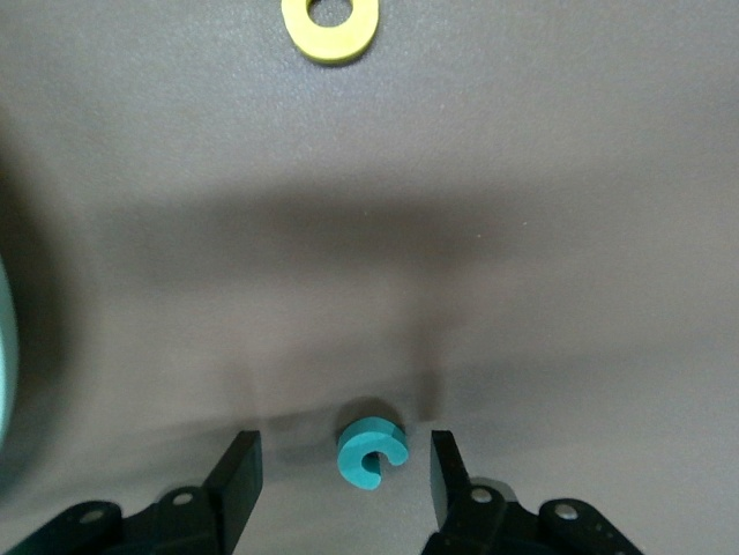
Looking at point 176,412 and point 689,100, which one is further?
point 176,412

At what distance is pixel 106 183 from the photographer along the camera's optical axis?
0.128m

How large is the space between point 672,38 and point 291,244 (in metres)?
0.124

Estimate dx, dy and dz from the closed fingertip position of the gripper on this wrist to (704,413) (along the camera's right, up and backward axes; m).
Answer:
(0.134, 0.014, -0.001)

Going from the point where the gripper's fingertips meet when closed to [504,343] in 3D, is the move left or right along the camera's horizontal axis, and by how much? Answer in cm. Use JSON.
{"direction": "right", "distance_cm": 5.5}

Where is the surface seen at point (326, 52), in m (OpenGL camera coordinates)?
(-0.012, 0.061, -0.117)

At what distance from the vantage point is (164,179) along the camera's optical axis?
0.129m

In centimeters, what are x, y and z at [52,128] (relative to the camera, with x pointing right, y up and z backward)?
(-8.9, 4.3, -12.3)

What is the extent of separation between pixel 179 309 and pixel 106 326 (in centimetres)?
2.4

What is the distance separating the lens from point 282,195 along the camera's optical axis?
0.133 meters

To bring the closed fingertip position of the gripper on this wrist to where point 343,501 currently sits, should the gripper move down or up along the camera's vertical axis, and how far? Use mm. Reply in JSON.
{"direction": "down", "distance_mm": 20}

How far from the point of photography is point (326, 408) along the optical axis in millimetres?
155

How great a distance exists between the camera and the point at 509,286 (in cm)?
14.5

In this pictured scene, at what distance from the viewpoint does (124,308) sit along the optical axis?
0.139m

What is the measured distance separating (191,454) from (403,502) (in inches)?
3.16

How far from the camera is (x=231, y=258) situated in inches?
5.41

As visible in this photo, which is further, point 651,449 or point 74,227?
point 651,449

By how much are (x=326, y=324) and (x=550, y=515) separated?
0.267 ft

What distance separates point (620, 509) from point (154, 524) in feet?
0.557

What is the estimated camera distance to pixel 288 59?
12.2 centimetres

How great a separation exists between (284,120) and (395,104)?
32 millimetres

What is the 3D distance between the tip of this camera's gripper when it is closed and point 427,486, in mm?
34

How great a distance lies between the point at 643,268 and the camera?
0.146 meters

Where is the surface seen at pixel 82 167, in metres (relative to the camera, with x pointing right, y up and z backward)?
(-0.083, 0.033, -0.126)
